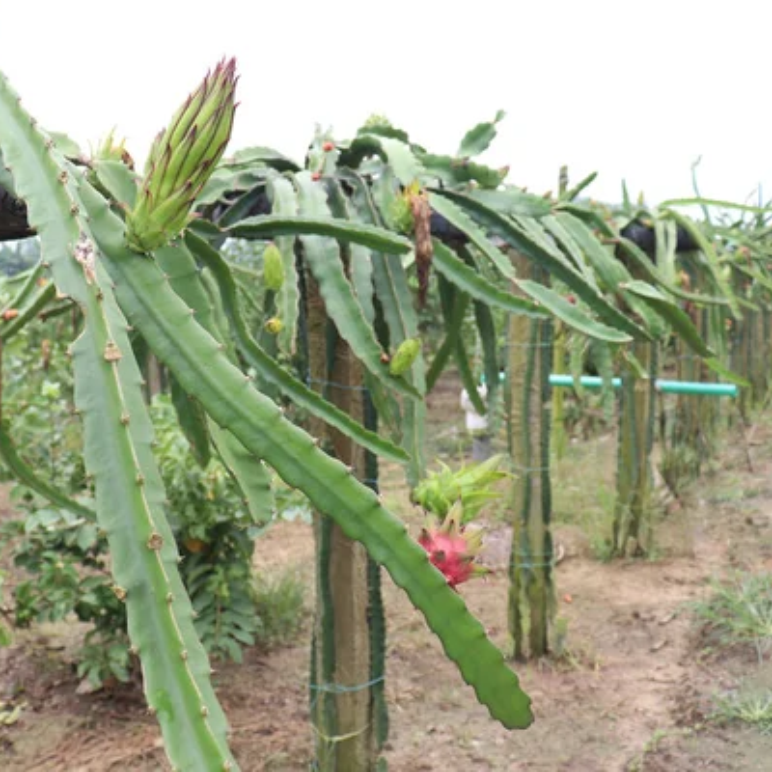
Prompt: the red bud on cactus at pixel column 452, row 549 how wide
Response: 7.7 centimeters

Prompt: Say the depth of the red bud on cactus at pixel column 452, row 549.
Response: 148.8 centimeters

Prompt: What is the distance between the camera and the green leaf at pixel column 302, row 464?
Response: 118.1 centimeters

